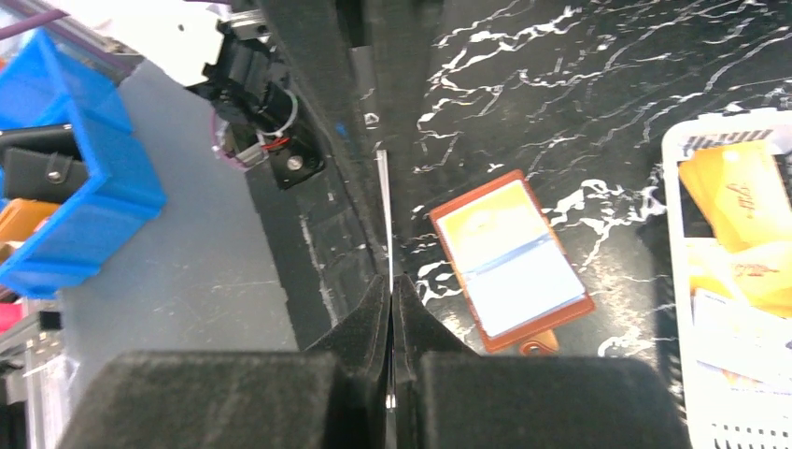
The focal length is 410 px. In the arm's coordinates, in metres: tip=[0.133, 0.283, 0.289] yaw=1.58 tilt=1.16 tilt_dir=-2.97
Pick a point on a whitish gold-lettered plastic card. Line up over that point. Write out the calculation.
Whitish gold-lettered plastic card: at (526, 295)
Going straight down, the gripper lands at: (485, 312)
Gap right in the image ≈ 0.038 m
Gap up in the image ≈ 0.015 m
Image right, in the arm's axes = (cos(yaw), sin(yaw)) = (cos(1.58), sin(1.58)) = (-0.009, 1.000)
Image up, in the arm's axes = (-sin(yaw), cos(yaw)) = (-1.000, -0.009)
Move = gap right · image right + gap up · image up = 0.038 · (-0.009, 1.000) + 0.015 · (-1.000, -0.009) = (-0.015, 0.038) m
Target = tip + move = (0.133, 0.283) + (-0.015, 0.038) = (0.118, 0.321) m
Distance to move = √((-0.015)² + 0.038²) = 0.041 m
Already lined up (within 0.02 m)? 0.041 ≥ 0.02, so no
